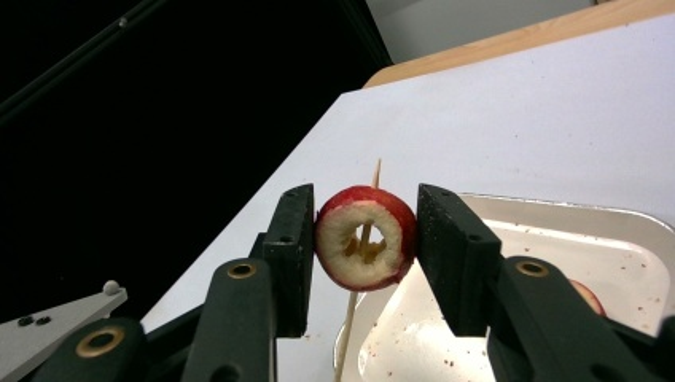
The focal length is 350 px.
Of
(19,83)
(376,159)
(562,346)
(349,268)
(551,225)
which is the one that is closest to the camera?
(562,346)

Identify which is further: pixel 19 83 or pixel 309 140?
pixel 19 83

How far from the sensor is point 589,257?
0.182 meters

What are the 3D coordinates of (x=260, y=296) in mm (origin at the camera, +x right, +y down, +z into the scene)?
(-14, 19, 61)

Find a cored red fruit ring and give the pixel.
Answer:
(363, 237)

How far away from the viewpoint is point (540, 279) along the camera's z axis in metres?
0.064

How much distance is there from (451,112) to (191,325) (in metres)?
0.353

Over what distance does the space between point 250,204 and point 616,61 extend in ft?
1.490

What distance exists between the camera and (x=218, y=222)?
1182mm

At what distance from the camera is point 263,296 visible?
0.061 metres

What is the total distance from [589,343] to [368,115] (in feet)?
1.511

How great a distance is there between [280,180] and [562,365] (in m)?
0.491

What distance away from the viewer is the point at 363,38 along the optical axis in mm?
1399

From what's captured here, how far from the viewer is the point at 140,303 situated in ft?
3.545

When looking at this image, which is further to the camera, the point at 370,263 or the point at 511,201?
the point at 511,201

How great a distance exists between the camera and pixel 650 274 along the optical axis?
16.2cm

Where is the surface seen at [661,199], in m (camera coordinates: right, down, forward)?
(0.174, 0.005, 0.184)

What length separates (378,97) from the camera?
1.684 ft
